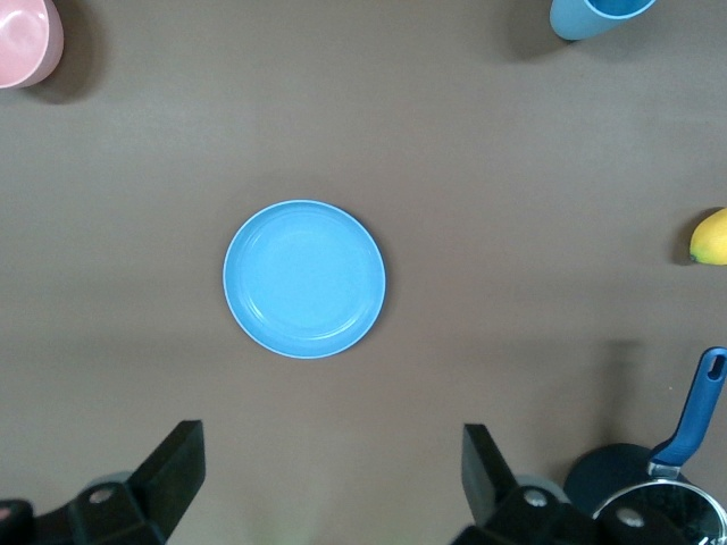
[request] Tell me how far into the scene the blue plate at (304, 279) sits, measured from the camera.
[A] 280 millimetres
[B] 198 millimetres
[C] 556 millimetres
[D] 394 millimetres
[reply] [C]
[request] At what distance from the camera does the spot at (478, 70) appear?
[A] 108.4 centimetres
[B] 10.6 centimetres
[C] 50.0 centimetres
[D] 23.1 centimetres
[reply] [C]
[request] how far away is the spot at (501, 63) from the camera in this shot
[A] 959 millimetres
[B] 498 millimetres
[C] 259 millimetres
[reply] [B]
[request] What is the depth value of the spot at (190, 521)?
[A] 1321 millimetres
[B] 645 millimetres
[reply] [B]
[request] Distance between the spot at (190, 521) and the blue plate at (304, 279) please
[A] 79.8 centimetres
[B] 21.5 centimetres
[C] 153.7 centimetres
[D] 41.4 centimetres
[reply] [D]
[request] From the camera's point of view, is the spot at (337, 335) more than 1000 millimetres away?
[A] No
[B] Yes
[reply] [A]
